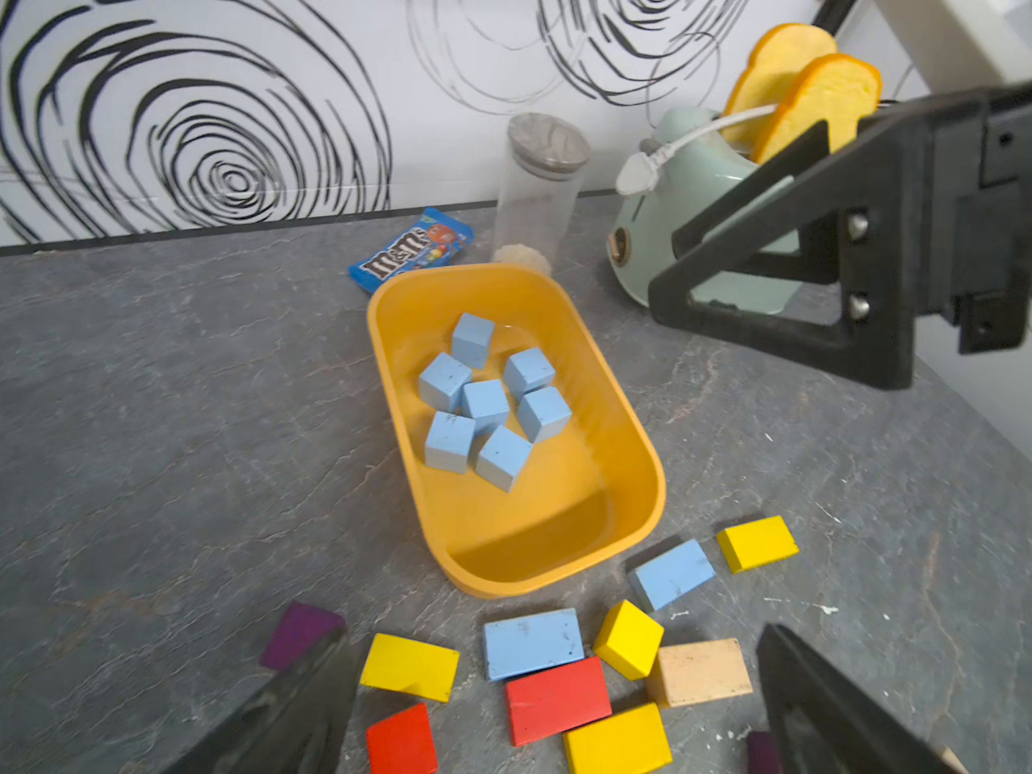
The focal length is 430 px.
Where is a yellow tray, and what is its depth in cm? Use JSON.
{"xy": [582, 506], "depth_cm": 34.0}
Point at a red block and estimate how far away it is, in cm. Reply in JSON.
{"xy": [556, 700], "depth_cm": 25.5}
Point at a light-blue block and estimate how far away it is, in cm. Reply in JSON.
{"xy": [531, 643], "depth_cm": 26.8}
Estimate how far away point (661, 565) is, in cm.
31.8
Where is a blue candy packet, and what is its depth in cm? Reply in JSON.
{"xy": [424, 248], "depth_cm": 44.4}
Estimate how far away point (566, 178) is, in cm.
34.1
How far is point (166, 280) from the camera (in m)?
0.359
